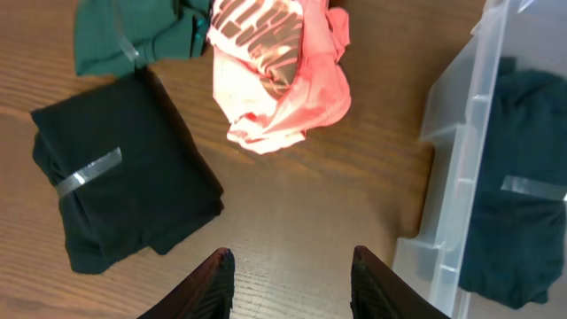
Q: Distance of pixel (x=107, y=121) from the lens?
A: Roughly 11.0 in.
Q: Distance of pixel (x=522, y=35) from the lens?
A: Roughly 11.8 in.
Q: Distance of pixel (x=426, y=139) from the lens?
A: Roughly 11.6 in.
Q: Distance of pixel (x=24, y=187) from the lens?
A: Roughly 12.6 in.
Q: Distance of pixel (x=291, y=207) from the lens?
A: Roughly 11.8 in.
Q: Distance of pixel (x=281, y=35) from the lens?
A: Roughly 10.4 in.
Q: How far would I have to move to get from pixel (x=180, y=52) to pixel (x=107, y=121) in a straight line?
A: That's roughly 4.0 in.
